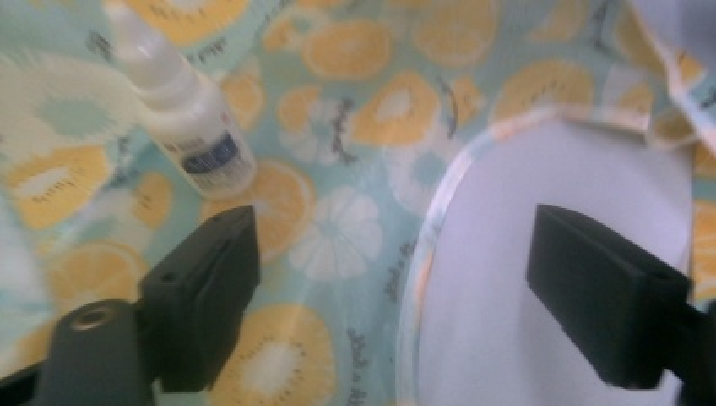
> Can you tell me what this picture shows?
Two dark gripper fingers reach over a fruit-patterned covering, with a small white bottle on the left and a pale, rounded flat piece with a patterned edge on the right.
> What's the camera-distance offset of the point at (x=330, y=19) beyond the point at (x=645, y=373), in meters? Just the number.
0.158
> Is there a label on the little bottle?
Yes, with a dark blue patch.
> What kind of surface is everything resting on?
A light blue-green fabric or sheet printed with yellow and orange fruit.
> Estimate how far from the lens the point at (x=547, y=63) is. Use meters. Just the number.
0.177
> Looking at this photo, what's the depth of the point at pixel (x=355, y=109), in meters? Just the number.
0.191
